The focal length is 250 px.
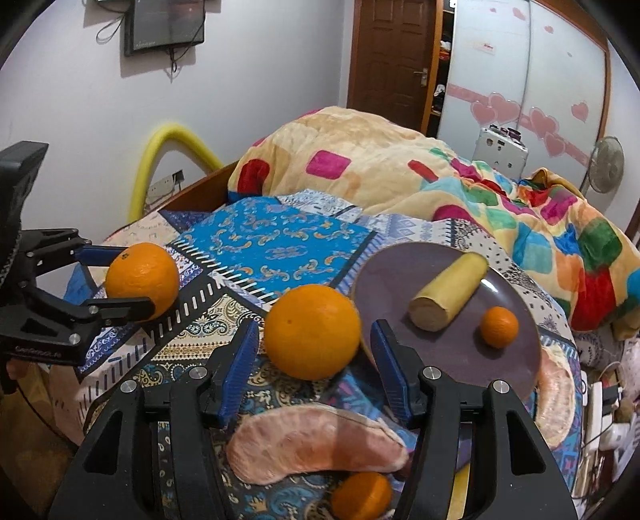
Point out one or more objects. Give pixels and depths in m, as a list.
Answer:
- purple plate [452, 352]: 0.167 m
- small tangerine [499, 326]: 0.154 m
- yellow cylinder [448, 298]: 0.168 m
- pink pomelo segment [316, 448]: 0.106 m

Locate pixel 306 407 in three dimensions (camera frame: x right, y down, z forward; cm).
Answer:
(-0.3, 8.1, 12.4)

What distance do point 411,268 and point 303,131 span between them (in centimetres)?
55.8

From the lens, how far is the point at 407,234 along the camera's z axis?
1.291 feet

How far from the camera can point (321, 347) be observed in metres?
0.129

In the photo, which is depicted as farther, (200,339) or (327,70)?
(327,70)

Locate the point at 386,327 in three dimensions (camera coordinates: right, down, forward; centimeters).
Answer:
(3.3, 2.8, 10.4)

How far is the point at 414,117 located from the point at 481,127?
839mm

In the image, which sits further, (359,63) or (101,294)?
(359,63)

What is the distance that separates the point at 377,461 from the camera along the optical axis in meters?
0.100

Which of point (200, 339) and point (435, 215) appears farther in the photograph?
point (435, 215)

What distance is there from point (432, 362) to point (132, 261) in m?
0.235

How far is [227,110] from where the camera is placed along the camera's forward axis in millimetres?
1180

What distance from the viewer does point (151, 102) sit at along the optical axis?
760mm

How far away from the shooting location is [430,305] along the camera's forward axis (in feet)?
0.559

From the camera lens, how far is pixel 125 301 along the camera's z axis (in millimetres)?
126

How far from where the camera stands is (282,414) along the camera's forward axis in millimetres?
119

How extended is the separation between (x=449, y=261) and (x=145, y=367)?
30.5cm
